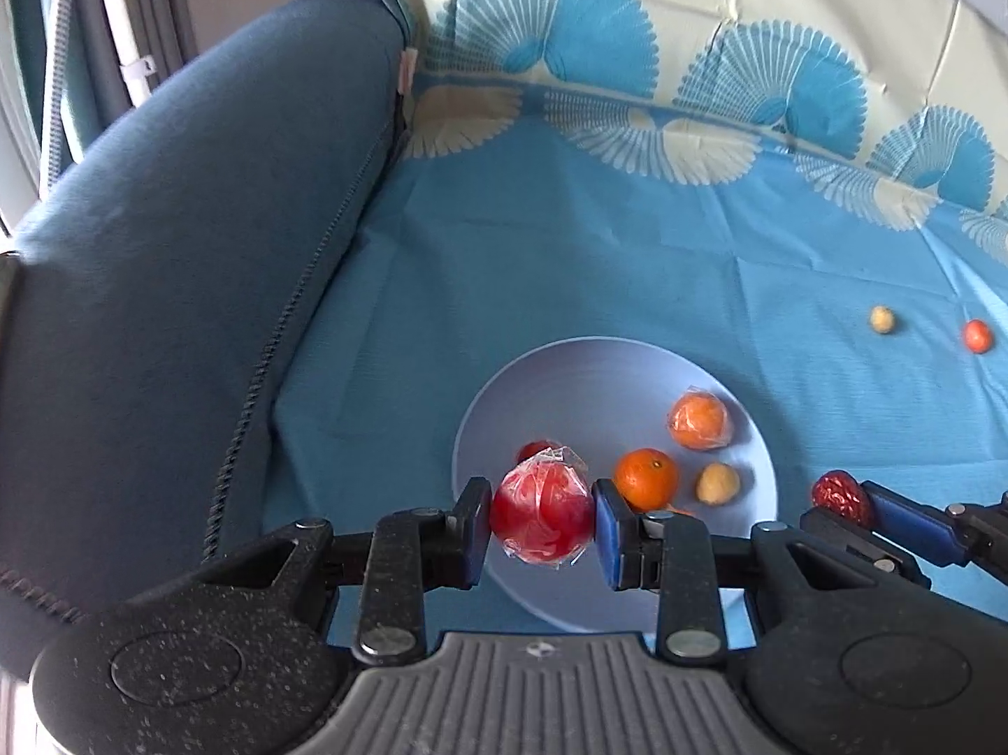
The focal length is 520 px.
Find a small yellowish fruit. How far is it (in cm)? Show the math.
Position in the image: (720, 484)
Opposite edges: (718, 462), (718, 506)
Span in the image = 506 − 462 = 44 px
True span ≈ 2.7 cm
Distance = focal length × true span / span in the image = 520 × 2.7 / 44 = 31.9 cm
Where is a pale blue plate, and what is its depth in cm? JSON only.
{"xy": [601, 373], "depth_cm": 35.0}
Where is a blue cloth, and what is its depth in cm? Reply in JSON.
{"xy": [559, 261], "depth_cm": 43.3}
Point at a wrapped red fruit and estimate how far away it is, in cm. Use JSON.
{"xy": [542, 516], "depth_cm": 13.7}
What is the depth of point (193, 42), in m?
0.637
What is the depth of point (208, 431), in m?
0.231
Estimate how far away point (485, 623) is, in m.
0.253
